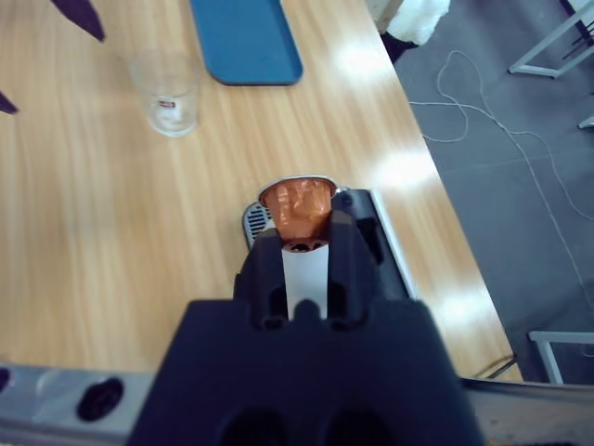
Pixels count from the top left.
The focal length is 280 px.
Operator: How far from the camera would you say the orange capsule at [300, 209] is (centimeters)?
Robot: 11.0
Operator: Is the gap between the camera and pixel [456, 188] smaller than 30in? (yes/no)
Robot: no
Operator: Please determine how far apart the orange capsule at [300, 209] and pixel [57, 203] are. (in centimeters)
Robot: 36.6
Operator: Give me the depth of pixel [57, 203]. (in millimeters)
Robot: 325
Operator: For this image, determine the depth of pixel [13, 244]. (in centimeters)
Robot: 30.0
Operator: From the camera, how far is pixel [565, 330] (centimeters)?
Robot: 159.8
